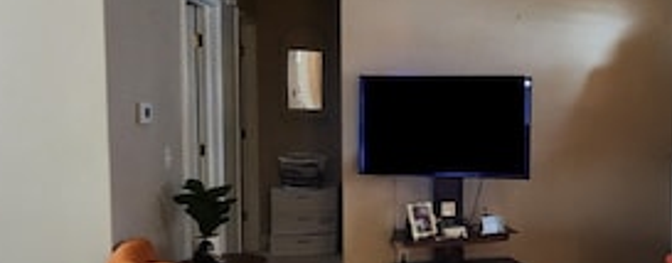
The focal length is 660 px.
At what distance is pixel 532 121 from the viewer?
4.26 meters

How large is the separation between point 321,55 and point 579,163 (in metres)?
2.58

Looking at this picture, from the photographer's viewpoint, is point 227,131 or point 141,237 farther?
point 227,131

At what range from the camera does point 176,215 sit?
370cm

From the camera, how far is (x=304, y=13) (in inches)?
238

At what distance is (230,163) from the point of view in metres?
5.36

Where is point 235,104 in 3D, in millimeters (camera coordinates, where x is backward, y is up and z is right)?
(-5530, 211, -716)

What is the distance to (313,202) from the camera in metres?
5.82

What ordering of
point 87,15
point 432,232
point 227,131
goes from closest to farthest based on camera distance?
point 87,15
point 432,232
point 227,131

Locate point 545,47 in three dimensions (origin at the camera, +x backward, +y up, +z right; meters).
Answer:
(-4.22, 0.56, 1.38)

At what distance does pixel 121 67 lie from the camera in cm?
300

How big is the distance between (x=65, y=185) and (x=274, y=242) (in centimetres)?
316

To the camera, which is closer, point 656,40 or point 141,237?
point 141,237

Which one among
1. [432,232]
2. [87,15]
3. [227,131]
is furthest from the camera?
[227,131]

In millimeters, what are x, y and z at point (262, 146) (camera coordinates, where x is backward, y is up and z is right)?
(-6184, -129, -580)

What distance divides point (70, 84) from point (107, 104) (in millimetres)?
137

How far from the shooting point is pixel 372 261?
4.43 meters

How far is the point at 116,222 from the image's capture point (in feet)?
9.57

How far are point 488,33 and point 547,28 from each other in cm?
40

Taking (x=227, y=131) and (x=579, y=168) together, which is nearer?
(x=579, y=168)

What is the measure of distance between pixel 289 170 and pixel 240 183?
40 cm

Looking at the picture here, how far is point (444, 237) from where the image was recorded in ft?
13.2

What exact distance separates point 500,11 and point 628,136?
124 cm
